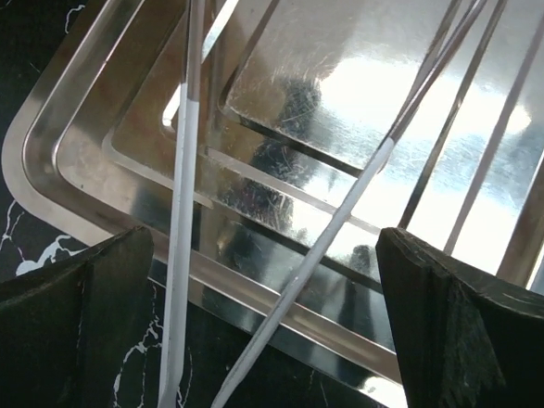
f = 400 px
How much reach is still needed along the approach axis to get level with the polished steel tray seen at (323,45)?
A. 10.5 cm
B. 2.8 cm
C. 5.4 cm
A.
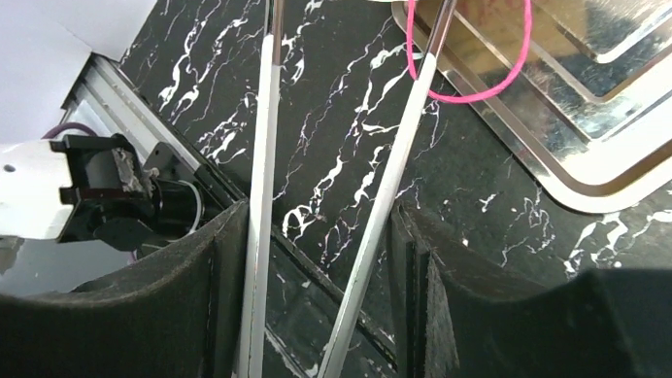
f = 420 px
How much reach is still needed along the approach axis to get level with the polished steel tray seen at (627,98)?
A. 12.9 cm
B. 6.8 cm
A.
